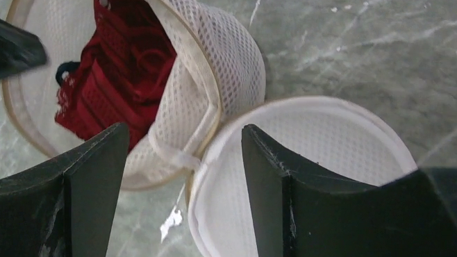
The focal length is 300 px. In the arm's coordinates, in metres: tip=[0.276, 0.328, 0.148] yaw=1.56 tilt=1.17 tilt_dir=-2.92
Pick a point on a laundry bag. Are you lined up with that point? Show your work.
Laundry bag: pixel (212, 87)
Going straight down, the gripper lands at: (234, 141)
Gap right in the image ≈ -0.005 m
Gap up in the image ≈ 0.033 m
Image right, in the arm's axes = (cos(yaw), sin(yaw)) = (cos(1.56), sin(1.56)) = (0.011, 1.000)
Image up, in the arm's axes = (-sin(yaw), cos(yaw)) = (-1.000, 0.011)
Move = gap right * image right + gap up * image up = -0.005 * (0.011, 1.000) + 0.033 * (-1.000, 0.011) = (-0.033, -0.005) m
Target = tip + move = (0.276, 0.328) + (-0.033, -0.005) = (0.243, 0.323) m
Distance to move = sqrt((-0.033)^2 + (-0.005)^2) = 0.033 m
Lined up (within 0.02 m)? 0.033 >= 0.02, so no
